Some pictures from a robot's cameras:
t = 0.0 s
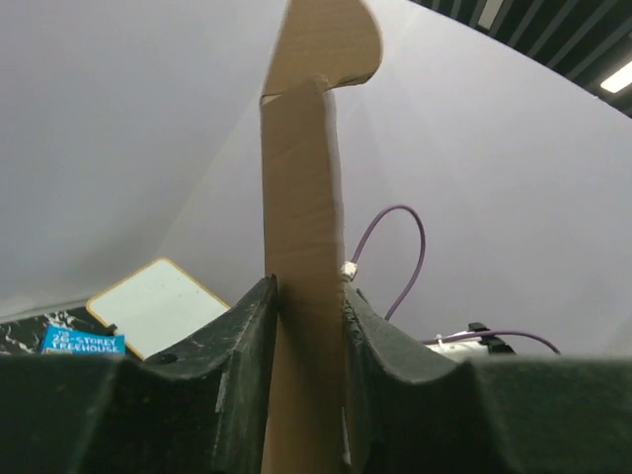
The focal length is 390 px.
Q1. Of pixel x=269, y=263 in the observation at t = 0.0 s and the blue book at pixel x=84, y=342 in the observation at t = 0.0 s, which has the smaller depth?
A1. pixel x=269, y=263 in the observation at t = 0.0 s

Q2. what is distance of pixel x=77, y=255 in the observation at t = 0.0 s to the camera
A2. approximately 774 mm

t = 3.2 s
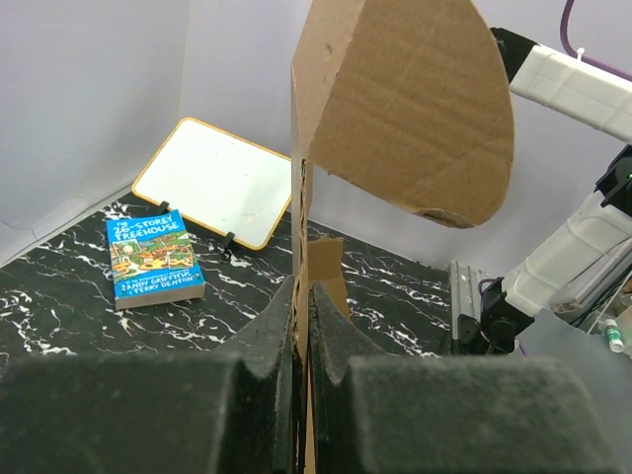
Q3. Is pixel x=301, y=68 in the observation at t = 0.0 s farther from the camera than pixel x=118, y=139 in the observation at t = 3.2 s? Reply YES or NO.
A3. NO

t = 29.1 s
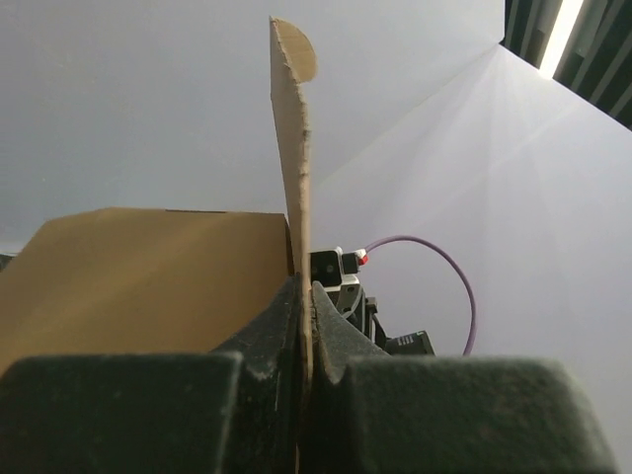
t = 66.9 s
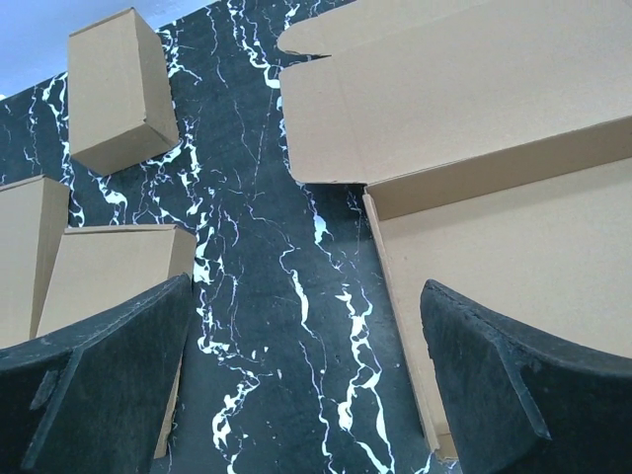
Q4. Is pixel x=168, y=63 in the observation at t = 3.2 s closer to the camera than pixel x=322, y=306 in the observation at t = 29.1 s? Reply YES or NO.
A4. NO

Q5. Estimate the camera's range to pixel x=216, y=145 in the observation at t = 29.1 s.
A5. approximately 703 mm

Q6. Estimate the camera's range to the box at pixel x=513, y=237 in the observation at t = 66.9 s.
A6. approximately 317 mm

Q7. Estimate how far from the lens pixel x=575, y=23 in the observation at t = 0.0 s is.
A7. approximately 2086 mm

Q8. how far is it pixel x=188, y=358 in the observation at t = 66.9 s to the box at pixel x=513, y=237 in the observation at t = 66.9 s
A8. approximately 302 mm

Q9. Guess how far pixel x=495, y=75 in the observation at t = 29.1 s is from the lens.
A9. approximately 864 mm

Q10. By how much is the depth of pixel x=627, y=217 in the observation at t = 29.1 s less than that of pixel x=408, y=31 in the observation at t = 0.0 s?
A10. 155 mm

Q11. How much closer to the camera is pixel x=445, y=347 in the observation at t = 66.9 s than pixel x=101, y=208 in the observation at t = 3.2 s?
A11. 621 mm

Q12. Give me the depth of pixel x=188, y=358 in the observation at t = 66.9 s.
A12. approximately 350 mm

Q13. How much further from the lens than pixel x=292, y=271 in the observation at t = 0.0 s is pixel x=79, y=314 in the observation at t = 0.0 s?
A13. approximately 645 mm

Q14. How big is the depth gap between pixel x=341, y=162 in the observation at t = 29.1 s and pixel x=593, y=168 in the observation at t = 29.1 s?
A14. approximately 214 mm

